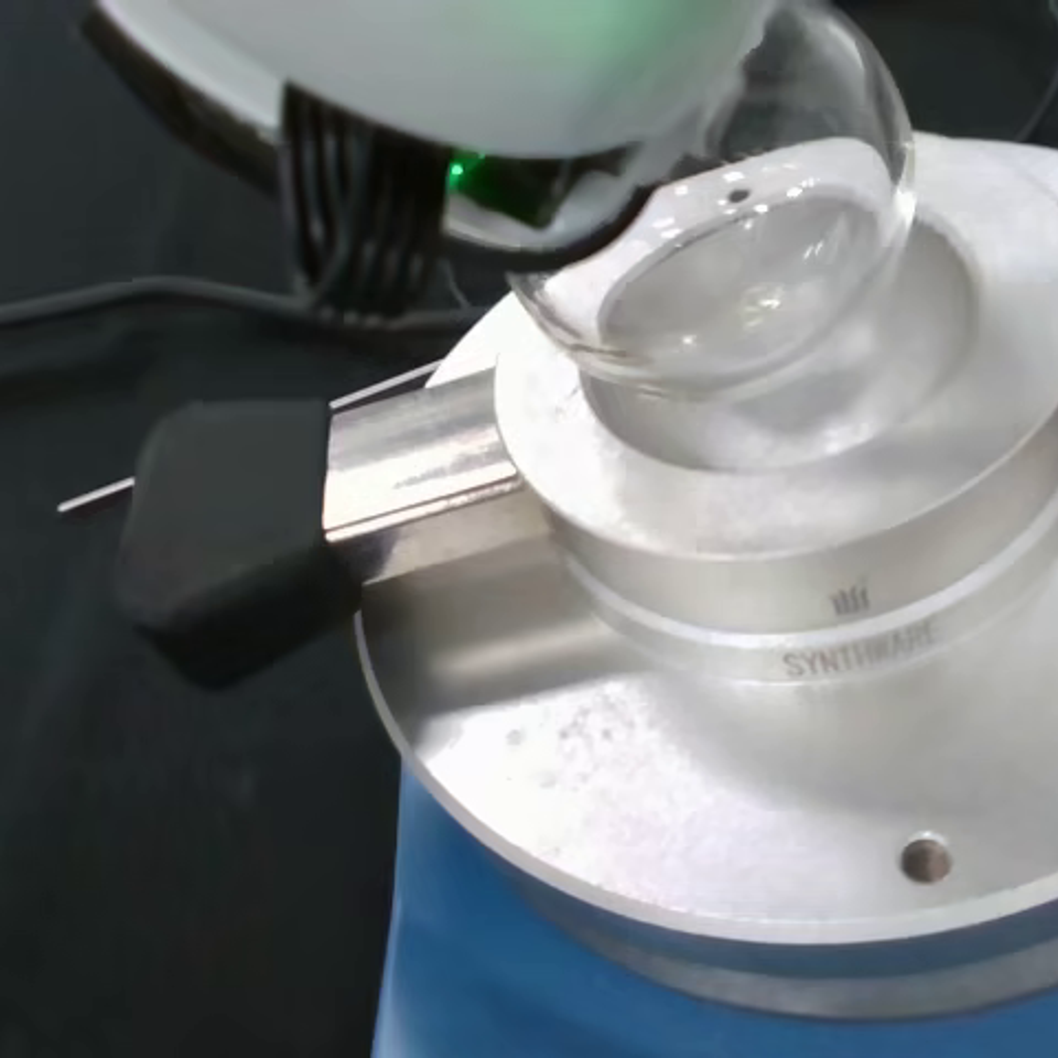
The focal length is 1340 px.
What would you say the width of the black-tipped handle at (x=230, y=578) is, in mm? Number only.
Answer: 28
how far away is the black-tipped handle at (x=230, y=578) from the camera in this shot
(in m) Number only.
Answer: 0.181
